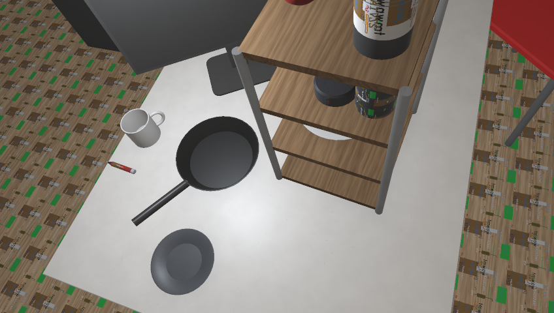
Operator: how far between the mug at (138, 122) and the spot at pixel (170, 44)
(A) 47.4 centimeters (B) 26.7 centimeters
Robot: B
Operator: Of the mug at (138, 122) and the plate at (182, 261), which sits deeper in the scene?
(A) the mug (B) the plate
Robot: A
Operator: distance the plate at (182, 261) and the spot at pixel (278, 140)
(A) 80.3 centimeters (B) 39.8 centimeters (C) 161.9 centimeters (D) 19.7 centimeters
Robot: B
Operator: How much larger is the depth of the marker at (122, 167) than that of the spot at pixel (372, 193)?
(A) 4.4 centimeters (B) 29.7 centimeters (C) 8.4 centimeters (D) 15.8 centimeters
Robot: D
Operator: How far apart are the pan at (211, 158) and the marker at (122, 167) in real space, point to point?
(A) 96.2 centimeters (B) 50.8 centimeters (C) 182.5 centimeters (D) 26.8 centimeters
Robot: D
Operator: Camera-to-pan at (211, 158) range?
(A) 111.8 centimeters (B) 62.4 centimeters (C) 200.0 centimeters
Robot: A
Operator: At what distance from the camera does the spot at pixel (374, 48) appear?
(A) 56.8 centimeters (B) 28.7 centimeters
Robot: A
